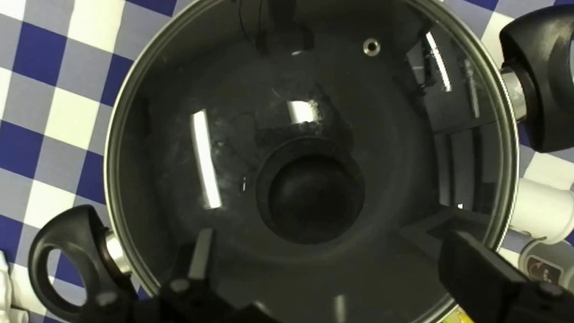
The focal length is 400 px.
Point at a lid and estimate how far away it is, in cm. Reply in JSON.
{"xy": [274, 169], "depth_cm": 21.1}
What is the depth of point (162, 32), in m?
0.24
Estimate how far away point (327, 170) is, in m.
0.20
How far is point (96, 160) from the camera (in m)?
0.36
